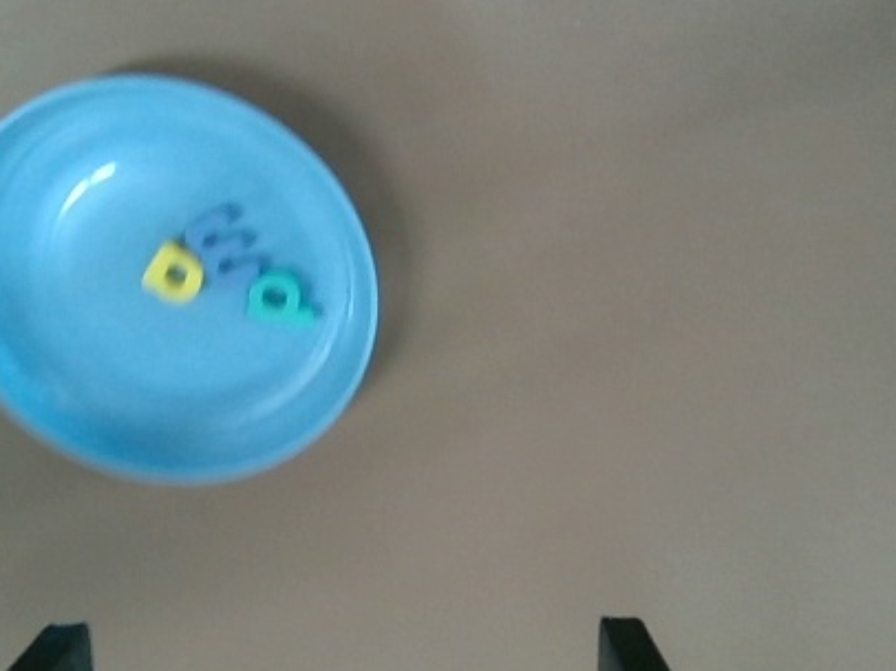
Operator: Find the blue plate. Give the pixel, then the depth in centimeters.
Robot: x=23, y=393, 41.3 cm
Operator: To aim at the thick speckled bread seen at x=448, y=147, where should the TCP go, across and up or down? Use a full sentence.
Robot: I don't see any thick speckled bread in this image.
